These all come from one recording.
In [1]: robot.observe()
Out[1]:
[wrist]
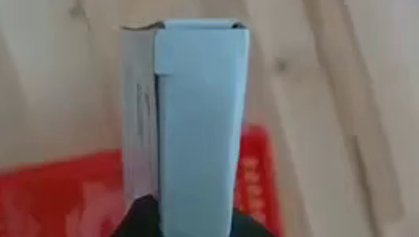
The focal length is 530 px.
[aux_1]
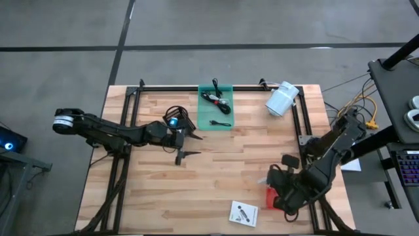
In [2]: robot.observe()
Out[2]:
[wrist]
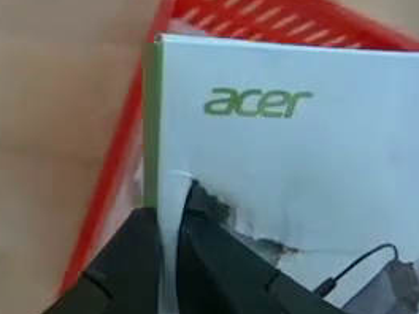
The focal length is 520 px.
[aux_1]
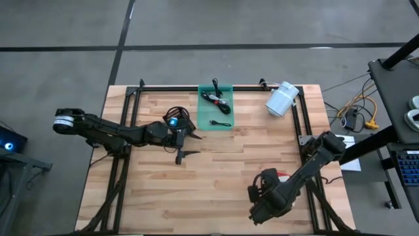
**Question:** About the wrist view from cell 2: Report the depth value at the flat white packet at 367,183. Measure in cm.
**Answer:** 11.5cm.

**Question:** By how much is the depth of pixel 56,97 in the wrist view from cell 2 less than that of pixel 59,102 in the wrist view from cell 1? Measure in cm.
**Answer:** 7.8cm.

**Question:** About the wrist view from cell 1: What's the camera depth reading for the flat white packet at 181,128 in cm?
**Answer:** 7.7cm.

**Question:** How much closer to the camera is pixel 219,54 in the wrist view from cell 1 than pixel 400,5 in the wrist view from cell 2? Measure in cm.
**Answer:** 17.3cm.

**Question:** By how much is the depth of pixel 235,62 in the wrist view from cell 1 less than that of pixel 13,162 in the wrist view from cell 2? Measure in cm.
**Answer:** 11.2cm.

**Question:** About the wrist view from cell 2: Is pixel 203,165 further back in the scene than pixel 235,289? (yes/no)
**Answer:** Yes.

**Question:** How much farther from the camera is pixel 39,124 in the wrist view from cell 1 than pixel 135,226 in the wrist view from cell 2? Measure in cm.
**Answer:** 17.4cm.

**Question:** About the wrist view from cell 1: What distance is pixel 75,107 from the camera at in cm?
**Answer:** 27.1cm.

